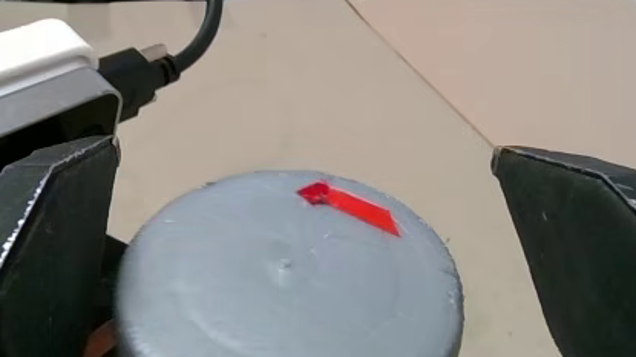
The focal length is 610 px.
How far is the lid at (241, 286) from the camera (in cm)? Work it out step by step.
Real size ≈ 4.4 cm
Endpoints: (122, 264), (462, 328)
Size in the image = √((462 − 122)² + (328 − 264)²) = 346 px
Distance from the camera = focal length × real size / size in the image = 610 × 4.4 / 346 = 7.8 cm
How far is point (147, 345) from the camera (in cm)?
6.8
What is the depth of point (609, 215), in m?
0.073
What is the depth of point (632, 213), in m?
0.070
